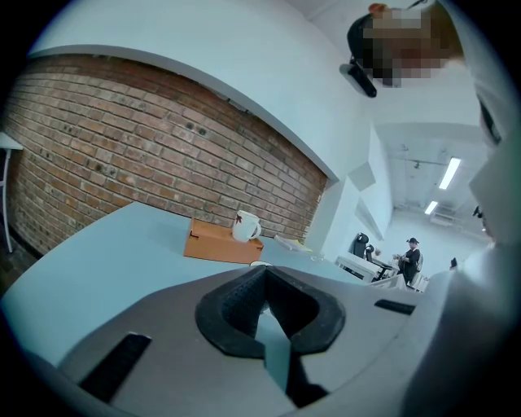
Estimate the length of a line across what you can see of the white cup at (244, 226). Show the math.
Real size ≈ 9.3 cm
Edges: (233, 223), (260, 232)
Size in the image = √((260 − 233)² + (232 − 223)²) = 28 px
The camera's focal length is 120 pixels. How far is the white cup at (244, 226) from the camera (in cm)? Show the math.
Depth = focal length × real size / size in the image = 120 × 9.3 / 28 = 39.9 cm
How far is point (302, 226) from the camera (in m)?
1.02
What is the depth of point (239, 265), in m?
0.36
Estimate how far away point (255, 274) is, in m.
0.09
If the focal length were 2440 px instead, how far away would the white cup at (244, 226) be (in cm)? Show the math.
Depth = focal length × real size / size in the image = 2440 × 9.3 / 28 = 810.4 cm
